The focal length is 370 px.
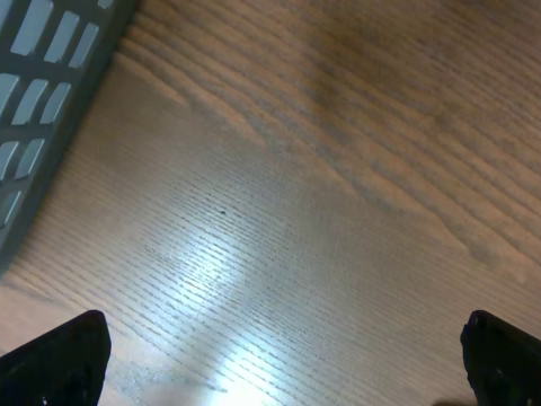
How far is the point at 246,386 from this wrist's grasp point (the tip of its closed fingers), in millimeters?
218

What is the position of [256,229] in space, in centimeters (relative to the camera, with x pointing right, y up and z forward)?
(-1.0, -1.9, 26.3)

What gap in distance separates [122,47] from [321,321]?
0.24 meters

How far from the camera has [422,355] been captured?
266mm

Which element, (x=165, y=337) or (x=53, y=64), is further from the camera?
(x=165, y=337)

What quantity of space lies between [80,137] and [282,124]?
145 mm

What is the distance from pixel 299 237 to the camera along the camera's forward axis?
26.1 cm

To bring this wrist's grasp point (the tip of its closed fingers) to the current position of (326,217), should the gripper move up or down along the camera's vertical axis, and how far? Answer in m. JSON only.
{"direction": "up", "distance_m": 0.024}

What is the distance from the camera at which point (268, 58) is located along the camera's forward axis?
0.24 meters

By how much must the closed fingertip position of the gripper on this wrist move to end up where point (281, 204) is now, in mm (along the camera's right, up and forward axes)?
(6, 33, 164)

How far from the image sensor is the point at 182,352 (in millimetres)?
284

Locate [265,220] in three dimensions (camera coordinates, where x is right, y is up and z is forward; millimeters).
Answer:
(-3, -12, 262)

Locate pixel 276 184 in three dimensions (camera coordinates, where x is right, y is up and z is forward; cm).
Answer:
(0.5, 1.3, 25.7)

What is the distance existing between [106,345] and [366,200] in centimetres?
19.5

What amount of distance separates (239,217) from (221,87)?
0.09 meters

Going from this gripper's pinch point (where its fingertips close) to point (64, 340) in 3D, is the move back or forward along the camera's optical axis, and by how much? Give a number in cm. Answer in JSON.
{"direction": "back", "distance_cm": 1.7}

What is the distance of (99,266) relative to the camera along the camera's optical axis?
28.0 centimetres

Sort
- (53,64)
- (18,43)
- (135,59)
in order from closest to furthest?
(18,43)
(53,64)
(135,59)

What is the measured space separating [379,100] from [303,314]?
0.526 feet

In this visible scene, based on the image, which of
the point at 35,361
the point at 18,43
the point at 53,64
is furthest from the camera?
the point at 53,64

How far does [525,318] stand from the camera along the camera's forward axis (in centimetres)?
25.5

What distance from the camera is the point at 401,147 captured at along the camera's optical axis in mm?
245

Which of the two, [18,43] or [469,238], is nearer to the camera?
[18,43]

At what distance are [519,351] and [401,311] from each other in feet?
0.67

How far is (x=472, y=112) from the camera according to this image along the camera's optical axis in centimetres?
23.7

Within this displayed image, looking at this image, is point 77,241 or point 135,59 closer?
point 135,59

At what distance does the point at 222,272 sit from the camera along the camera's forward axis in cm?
27.1
